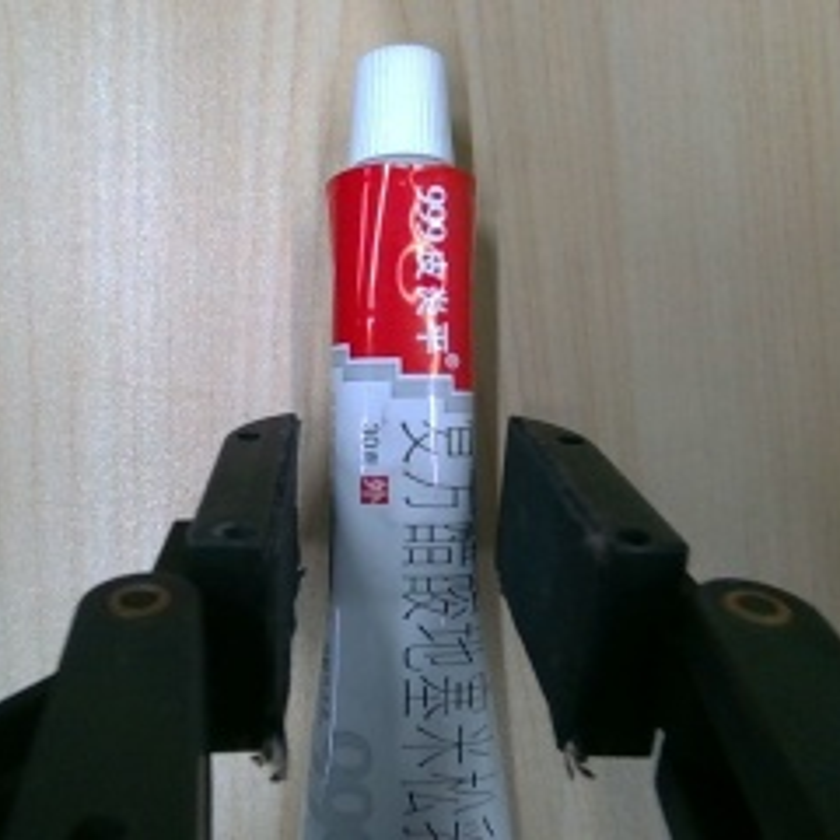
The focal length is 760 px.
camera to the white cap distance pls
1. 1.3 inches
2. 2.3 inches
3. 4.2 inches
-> 3
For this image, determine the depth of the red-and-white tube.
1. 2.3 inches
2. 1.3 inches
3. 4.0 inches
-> 3
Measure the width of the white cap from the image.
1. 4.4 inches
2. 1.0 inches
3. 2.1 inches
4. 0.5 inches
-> 4
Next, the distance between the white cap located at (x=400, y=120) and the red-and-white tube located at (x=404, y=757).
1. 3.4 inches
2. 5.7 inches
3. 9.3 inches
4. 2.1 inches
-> 1
